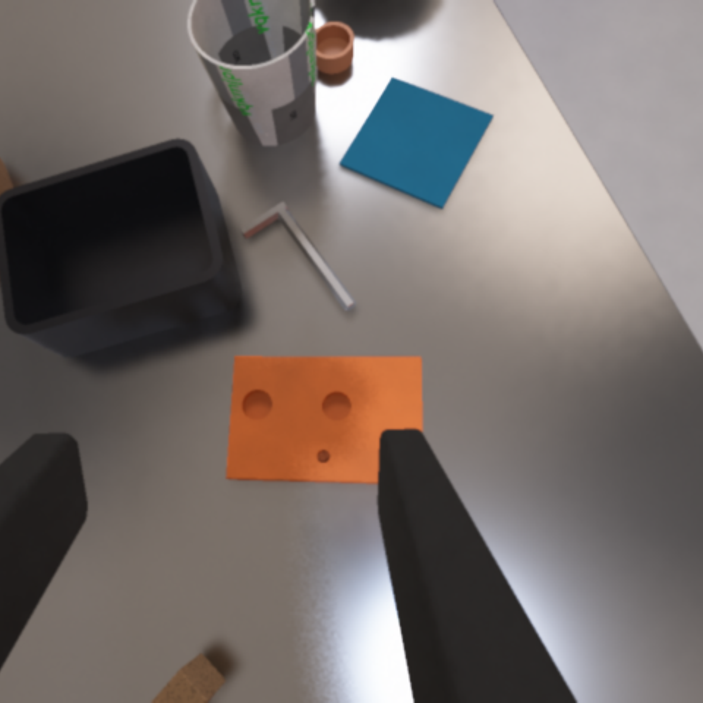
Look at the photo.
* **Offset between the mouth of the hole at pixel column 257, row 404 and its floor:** 0.3 inches
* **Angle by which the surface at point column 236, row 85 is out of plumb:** 5°
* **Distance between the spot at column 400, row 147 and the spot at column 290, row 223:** 3.6 inches
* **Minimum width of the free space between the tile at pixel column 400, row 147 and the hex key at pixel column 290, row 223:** 1.9 inches
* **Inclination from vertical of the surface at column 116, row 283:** 90°
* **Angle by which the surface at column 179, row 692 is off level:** 0°
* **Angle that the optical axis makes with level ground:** 74°
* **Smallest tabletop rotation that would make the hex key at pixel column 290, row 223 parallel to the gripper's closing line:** 58°
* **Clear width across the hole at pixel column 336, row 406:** 0.7 inches
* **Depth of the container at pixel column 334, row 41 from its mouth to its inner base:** 0.4 inches
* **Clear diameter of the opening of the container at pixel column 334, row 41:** 1.0 inches
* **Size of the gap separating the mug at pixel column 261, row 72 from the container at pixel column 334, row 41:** 0.5 inches
